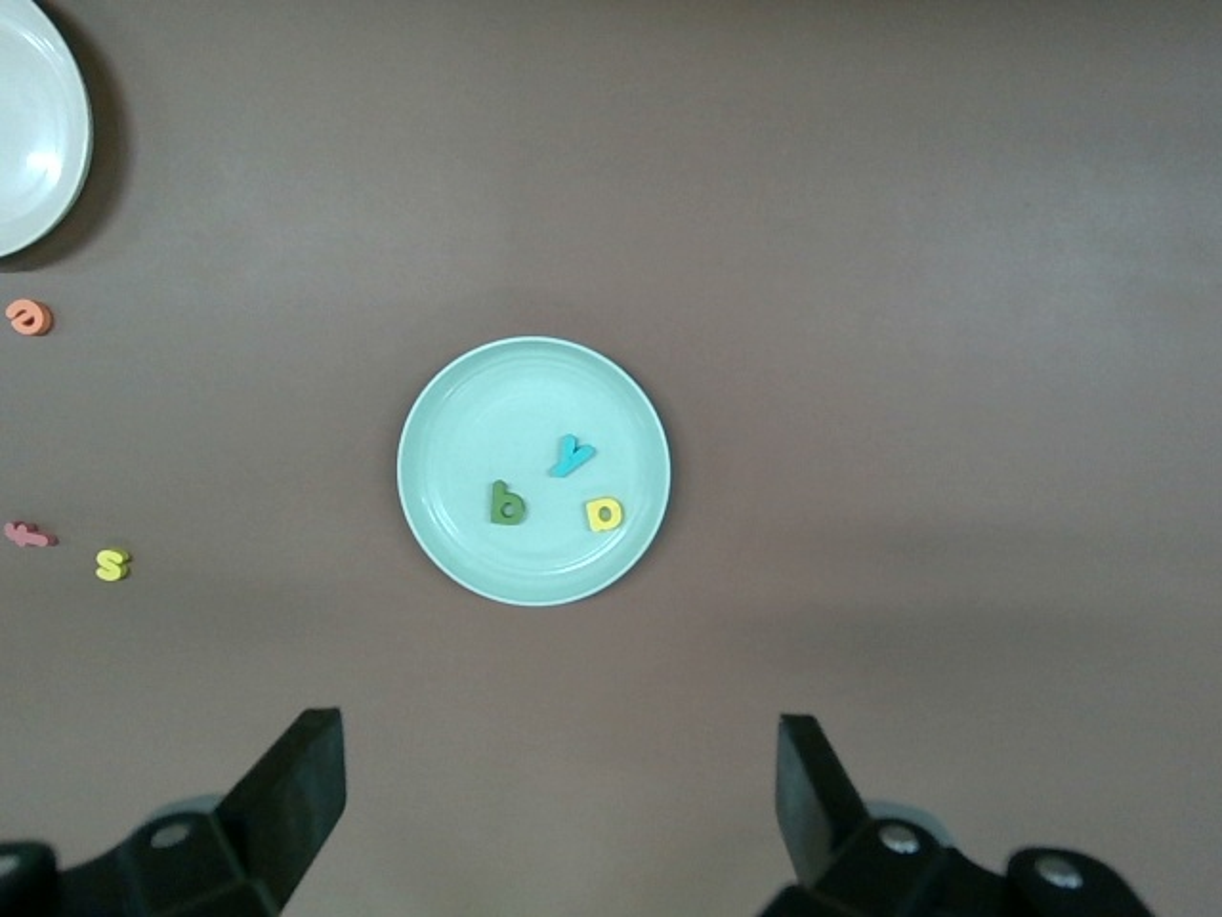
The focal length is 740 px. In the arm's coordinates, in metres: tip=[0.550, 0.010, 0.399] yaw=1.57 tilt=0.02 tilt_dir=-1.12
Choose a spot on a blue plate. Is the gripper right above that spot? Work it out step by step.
Blue plate: at (531, 447)
Where the gripper would land: (604, 475)
Error right in the image ~ -0.054 m
Error up in the image ~ 0.022 m
Image right, in the arm's axes = (cos(yaw), sin(yaw)) = (cos(1.57), sin(1.57)) = (0.001, 1.000)
Image up, in the arm's axes = (-sin(yaw), cos(yaw)) = (-1.000, 0.001)
Move = error right * image right + error up * image up = -0.054 * (0.001, 1.000) + 0.022 * (-1.000, 0.001) = (-0.022, -0.054) m
Goal = tip + move = (0.550, 0.010) + (-0.022, -0.054) = (0.528, -0.044) m
Length of the move = sqrt((-0.022)**2 + (-0.054)**2) = 0.058 m
Lined up (within 0.02 m)? 0.058 >= 0.02, so no
